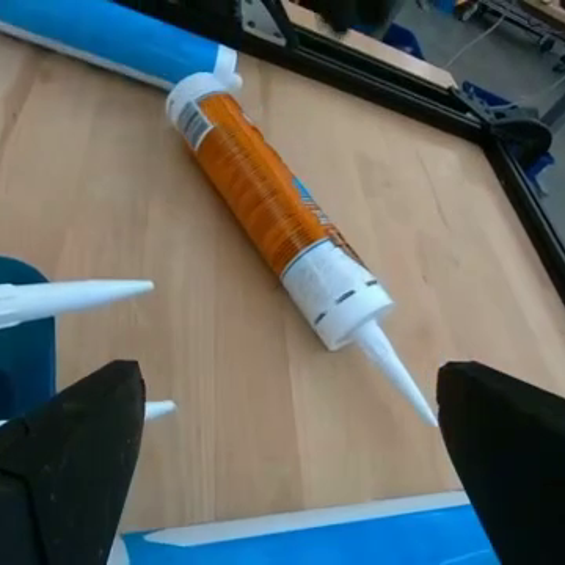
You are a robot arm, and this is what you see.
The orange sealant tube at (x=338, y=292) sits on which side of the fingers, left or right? right
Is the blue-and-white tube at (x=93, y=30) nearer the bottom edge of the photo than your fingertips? no
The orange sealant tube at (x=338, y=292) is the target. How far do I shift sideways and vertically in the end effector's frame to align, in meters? 0.044 right, 0.050 down
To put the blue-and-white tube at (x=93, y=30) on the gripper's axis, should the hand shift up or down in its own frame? up
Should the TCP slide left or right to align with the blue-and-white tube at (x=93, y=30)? left
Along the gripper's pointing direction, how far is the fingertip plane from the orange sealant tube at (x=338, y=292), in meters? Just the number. 0.174
